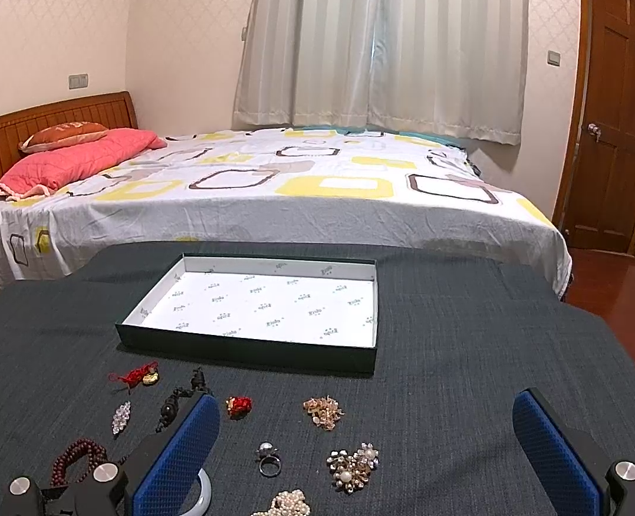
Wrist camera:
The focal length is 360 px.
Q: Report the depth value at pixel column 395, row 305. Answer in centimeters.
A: Estimated at 50.7 cm.
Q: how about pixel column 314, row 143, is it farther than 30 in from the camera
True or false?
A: True.
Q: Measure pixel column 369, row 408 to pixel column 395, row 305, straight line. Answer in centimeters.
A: Roughly 20.2 cm in a straight line.
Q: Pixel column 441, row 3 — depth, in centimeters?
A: 155.0 cm.
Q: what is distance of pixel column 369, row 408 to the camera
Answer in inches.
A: Close to 13.0 in.
